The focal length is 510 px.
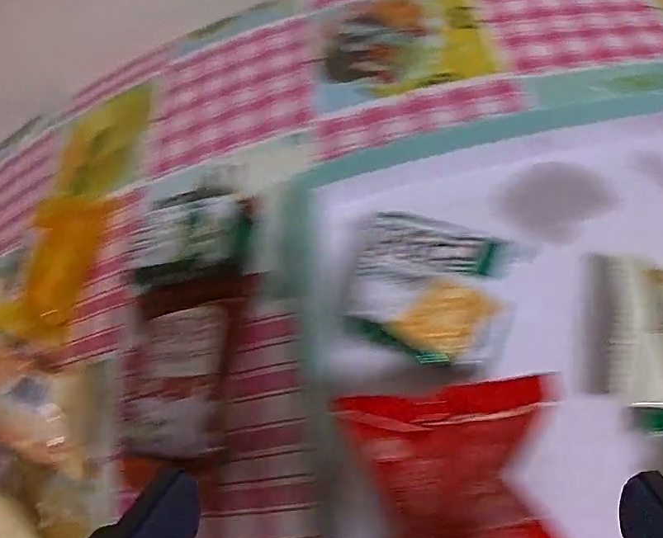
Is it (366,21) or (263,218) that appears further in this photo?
(366,21)

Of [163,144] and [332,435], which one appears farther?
[163,144]

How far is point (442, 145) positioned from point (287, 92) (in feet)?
0.441

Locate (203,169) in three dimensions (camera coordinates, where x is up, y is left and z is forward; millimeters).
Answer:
(64, 82, 314)

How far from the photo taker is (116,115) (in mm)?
383

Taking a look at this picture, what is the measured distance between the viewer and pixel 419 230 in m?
0.203

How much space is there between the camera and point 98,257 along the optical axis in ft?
1.021

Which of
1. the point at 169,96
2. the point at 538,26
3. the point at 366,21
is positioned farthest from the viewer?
the point at 169,96

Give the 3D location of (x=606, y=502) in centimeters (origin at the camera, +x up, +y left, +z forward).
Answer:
(-8.3, -9.7, 14.8)

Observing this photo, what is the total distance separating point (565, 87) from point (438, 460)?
0.223 metres

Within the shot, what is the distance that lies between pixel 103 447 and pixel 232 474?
84mm

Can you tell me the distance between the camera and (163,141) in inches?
13.51

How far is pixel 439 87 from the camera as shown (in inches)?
11.11

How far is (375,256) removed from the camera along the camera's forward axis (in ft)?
0.667

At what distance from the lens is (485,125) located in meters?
0.220

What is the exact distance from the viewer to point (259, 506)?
0.643ft

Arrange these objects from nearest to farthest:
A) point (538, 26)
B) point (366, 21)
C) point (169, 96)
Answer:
point (538, 26)
point (366, 21)
point (169, 96)

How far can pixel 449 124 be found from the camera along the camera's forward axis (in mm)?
267

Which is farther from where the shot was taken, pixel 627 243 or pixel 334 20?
pixel 334 20

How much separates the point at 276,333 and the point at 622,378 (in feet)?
0.496

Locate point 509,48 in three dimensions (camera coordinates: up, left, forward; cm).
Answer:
(14.0, -10.5, 28.2)

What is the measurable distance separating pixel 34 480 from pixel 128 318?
11.5cm

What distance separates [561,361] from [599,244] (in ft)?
0.189
